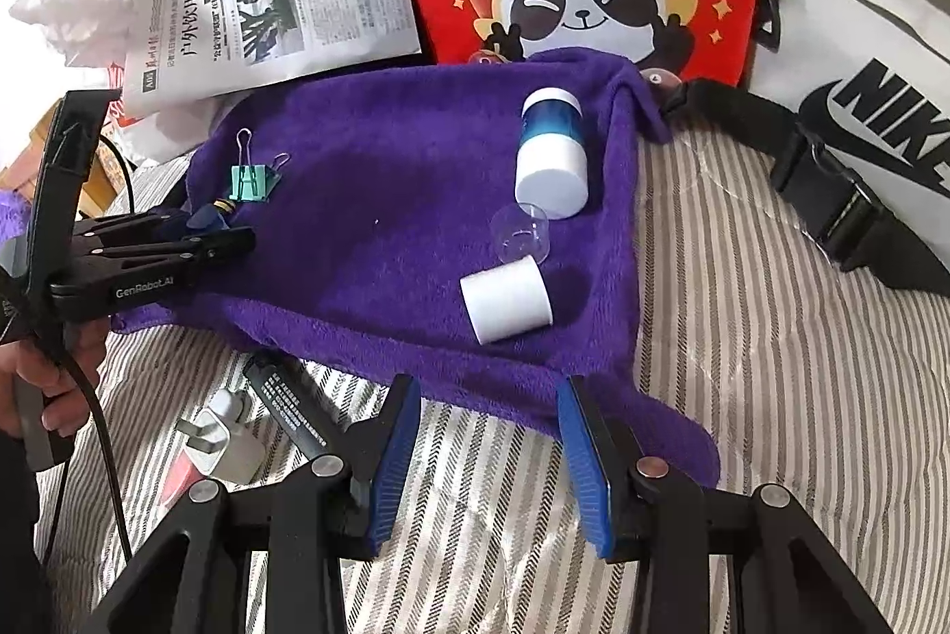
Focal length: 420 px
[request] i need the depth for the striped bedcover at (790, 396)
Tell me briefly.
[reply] 0.143 meters, roughly.
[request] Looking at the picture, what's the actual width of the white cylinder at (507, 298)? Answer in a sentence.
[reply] I'd estimate 0.031 meters.
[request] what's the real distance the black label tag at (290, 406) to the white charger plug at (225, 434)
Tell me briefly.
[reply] Estimated: 0.034 meters.
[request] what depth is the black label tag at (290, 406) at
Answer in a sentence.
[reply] The camera is 0.170 meters from the black label tag at (290, 406).
